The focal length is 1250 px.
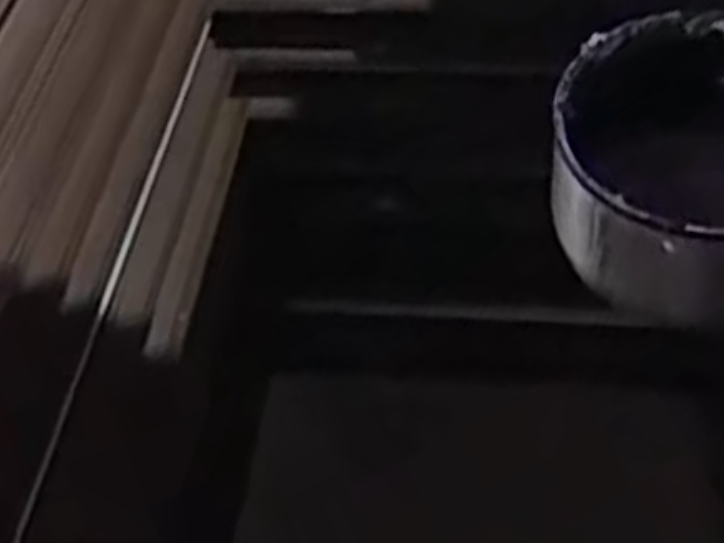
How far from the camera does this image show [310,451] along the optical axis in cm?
149.3

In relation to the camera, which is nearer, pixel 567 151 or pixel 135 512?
pixel 567 151

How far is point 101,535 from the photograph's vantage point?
137.8cm

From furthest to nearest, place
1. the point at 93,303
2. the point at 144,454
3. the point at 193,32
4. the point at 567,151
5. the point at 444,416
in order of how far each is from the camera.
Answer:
1. the point at 444,416
2. the point at 144,454
3. the point at 193,32
4. the point at 93,303
5. the point at 567,151

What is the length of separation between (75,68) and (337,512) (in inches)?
30.38

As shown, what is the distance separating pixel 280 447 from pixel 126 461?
0.197 meters

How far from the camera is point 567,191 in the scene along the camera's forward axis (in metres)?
0.433

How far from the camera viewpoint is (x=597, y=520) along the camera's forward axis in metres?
1.557

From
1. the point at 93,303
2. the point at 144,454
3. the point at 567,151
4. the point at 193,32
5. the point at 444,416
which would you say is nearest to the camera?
the point at 567,151

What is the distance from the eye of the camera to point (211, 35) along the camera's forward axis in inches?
46.79

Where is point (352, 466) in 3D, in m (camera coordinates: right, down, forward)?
(-0.012, 0.233, 1.510)

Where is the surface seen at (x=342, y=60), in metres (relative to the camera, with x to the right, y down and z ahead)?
(-0.019, -0.203, 1.195)

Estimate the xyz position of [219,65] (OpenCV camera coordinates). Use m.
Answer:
(-0.140, -0.202, 1.219)

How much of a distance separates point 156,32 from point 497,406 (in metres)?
0.665

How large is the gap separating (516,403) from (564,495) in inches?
5.29

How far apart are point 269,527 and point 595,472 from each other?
0.408m

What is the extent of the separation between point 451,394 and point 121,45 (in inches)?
26.52

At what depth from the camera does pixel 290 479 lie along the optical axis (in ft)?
4.899

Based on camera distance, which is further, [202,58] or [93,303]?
[202,58]

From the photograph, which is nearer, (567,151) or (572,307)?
(567,151)

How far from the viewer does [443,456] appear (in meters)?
1.529

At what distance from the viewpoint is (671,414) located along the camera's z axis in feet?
5.122

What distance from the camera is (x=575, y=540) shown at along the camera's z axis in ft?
5.090
